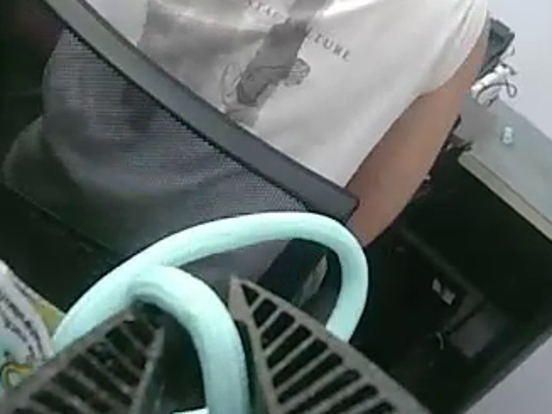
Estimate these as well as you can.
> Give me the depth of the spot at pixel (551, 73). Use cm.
Roughly 155.8 cm.
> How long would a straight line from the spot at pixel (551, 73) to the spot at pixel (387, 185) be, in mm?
Roughly 970 mm.
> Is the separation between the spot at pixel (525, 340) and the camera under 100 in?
Yes.
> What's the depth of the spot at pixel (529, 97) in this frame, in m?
Roughly 1.587 m.
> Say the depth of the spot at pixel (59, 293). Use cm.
Roughly 60.4 cm.
